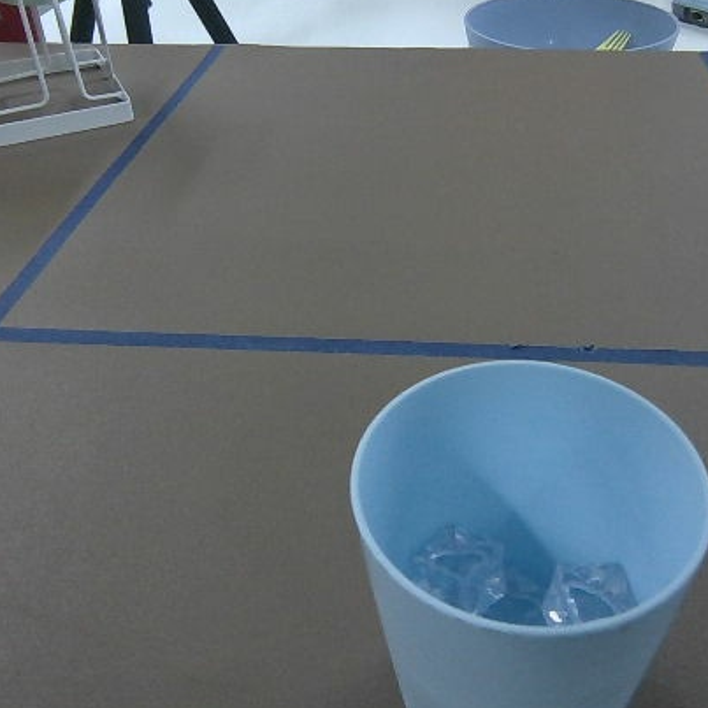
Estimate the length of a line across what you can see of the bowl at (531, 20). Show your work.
Physical size: about 19.8 cm
Edge pixels: (464, 18), (677, 22)
Size in the image = sqrt((677 - 464)^2 + (22 - 18)^2) = 213 px
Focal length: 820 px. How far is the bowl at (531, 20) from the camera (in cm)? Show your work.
Distance from the camera = focal length * physical size / size in the image = 820 * 19.8 / 213 = 76.2 cm
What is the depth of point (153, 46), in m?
0.687
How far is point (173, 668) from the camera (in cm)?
23.3
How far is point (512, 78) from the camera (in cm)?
61.6
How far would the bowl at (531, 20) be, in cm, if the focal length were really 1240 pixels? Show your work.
Distance from the camera = focal length * physical size / size in the image = 1240 * 19.8 / 213 = 115.3 cm
